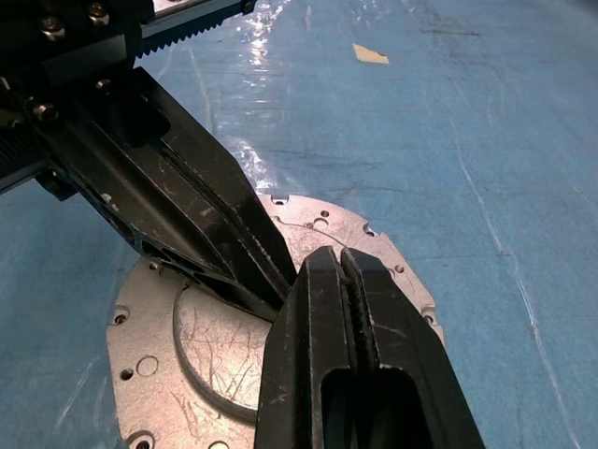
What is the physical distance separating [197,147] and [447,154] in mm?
171

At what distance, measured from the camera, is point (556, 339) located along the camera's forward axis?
14.8 cm

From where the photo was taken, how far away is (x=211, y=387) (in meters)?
0.087

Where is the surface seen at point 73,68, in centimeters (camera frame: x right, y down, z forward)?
(-5.0, -3.6, 8.2)

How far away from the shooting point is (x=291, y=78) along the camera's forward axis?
25.3 centimetres

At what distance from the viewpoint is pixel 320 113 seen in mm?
229

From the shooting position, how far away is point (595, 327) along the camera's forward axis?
153mm

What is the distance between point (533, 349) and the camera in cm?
14.5

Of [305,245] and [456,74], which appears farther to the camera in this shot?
[456,74]

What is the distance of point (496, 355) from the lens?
142 mm

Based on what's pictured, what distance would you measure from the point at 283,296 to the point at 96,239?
4.29 inches

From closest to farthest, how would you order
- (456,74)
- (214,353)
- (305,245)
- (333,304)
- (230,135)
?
(333,304) < (214,353) < (305,245) < (230,135) < (456,74)

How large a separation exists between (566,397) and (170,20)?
184mm

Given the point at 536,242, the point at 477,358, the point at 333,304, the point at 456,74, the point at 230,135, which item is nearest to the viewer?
the point at 333,304

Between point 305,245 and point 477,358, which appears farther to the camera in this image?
point 477,358

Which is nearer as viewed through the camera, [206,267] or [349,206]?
[206,267]

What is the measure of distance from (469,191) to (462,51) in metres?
0.166

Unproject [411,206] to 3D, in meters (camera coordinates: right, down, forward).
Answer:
(0.060, -0.010, 0.187)

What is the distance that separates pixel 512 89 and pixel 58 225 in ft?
0.996

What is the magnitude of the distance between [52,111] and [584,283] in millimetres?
212

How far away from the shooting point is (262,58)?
265 millimetres

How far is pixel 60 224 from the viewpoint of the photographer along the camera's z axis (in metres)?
0.160

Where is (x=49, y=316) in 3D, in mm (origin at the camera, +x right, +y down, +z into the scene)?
(-91, 34, 135)
